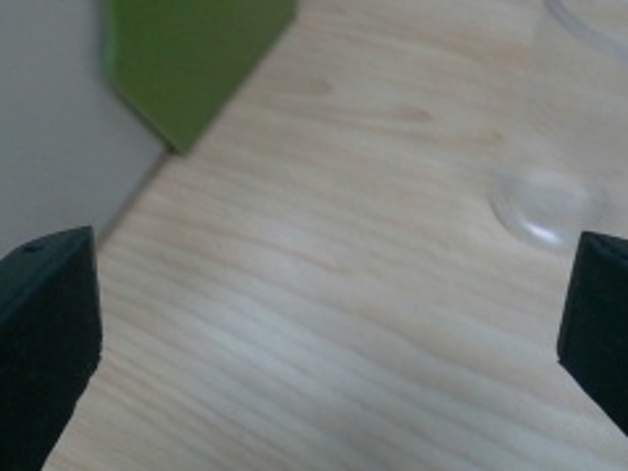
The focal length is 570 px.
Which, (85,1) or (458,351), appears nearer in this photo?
(85,1)

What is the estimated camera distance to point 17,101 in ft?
0.507

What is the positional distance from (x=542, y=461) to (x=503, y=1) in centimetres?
25.0

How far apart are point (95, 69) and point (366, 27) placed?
0.568 ft

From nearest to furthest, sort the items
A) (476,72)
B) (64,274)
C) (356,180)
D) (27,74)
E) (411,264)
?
(64,274) < (27,74) < (411,264) < (356,180) < (476,72)

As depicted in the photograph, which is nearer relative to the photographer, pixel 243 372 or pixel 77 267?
pixel 77 267

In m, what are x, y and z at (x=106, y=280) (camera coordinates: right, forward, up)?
(-0.079, 0.213, -0.017)

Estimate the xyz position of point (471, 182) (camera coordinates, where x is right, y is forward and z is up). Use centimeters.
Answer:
(6.6, 24.6, 2.2)

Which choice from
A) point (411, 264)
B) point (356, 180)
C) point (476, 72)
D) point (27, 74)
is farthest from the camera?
point (476, 72)

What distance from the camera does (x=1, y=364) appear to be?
0.063 metres

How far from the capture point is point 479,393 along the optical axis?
0.632 ft

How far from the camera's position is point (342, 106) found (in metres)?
0.272

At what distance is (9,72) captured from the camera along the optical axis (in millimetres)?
148

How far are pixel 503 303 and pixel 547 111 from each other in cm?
7.0

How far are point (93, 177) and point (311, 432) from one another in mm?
117

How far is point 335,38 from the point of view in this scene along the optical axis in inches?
11.94

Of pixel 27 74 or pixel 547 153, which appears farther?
pixel 547 153

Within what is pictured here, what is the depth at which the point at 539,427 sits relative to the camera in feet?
0.614

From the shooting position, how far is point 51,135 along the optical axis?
0.173 meters

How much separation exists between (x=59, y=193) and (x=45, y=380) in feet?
0.425

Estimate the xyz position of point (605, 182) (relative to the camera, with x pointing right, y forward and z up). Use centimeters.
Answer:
(9.3, 19.0, 1.7)

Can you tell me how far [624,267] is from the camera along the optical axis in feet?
0.273

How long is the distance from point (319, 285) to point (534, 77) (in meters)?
0.101
